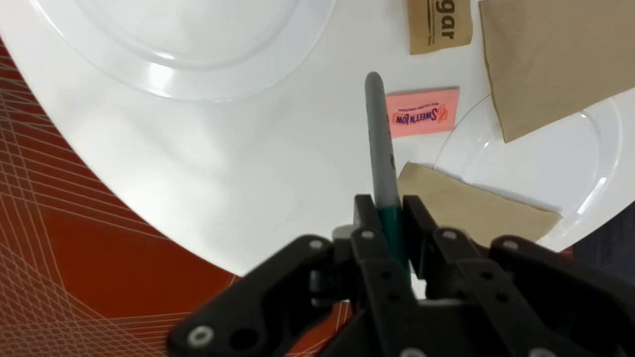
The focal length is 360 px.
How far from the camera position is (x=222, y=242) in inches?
12.06

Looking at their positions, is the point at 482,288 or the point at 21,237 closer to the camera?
the point at 482,288

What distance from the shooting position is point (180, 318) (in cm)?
62.9

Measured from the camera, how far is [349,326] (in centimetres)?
8.9

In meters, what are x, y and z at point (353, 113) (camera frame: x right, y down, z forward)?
(0.026, -0.050, 0.277)

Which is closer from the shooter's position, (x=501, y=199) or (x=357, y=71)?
(x=357, y=71)

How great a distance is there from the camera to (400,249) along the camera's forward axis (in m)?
0.148

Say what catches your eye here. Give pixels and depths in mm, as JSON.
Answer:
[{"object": "green pen", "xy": [384, 173], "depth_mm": 172}]

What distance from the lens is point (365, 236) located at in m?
0.126

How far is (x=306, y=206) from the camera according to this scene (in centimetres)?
30.6

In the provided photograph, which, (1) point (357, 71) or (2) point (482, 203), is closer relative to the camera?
(1) point (357, 71)

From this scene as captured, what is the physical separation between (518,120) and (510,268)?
0.709ft

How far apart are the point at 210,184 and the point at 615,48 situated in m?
0.340

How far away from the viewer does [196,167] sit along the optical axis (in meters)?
0.273

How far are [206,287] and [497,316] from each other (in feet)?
1.961

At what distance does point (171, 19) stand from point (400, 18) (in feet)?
0.495

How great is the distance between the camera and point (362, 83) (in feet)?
0.879

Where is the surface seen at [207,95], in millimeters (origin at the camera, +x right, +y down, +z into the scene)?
(-78, -58, 251)
